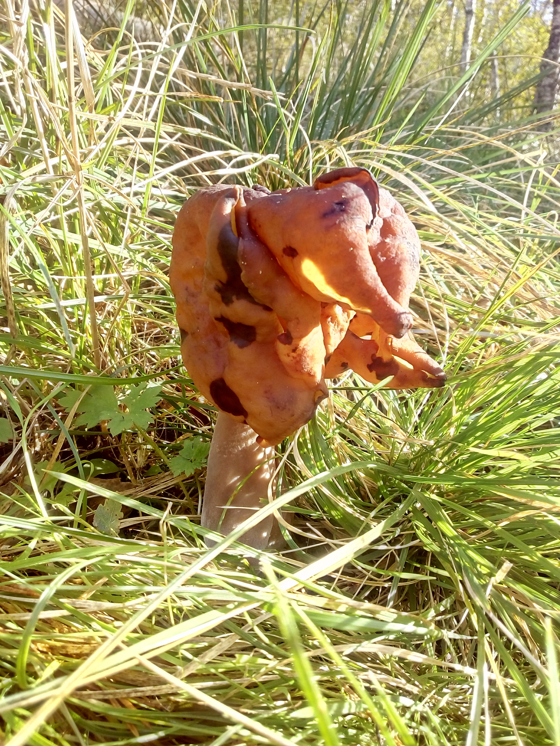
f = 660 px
[request] Which lies at the greater depth: the mushroom or the mushroom stalk base?
A) the mushroom stalk base
B) the mushroom
[reply] A)
[request] Planning a pinch grasp: is the mushroom stalk base narrower than the 1 cm finger gap?
A) No
B) Yes
[reply] A)
[request] Find the true width of the green leaf at pixel x=92, y=405.
A) 2.1 cm
B) 3.6 cm
[reply] A)
[request] is the mushroom thinner than 6 cm across
A) No
B) Yes
[reply] A)
[request] I'd like the real length of the small plant seedling at pixel x=110, y=407, please.
A) 3.5 cm
B) 6.7 cm
C) 1.8 cm
[reply] A)
[request] Could you estimate how far the small plant seedling at pixel x=110, y=407 is from the camera?
A) 24.9 cm
B) 12.2 cm
C) 51.0 cm
[reply] A)
